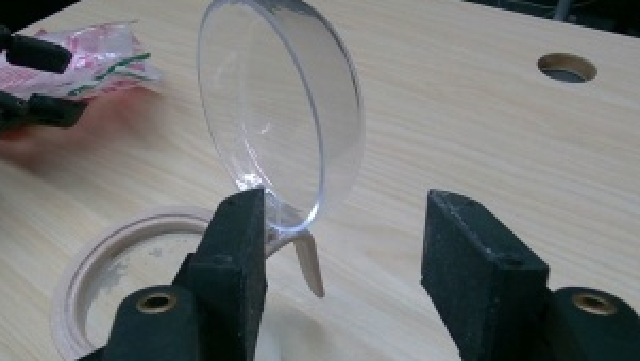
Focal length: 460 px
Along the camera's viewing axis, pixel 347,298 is 10.5 in out.
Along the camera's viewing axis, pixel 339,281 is 10.8 in out.
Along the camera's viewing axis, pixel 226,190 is 13.1 in out.
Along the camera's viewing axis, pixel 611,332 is 2.4 in out.
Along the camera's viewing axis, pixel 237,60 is 6.8 in out.
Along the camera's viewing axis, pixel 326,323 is 10.1 in out.
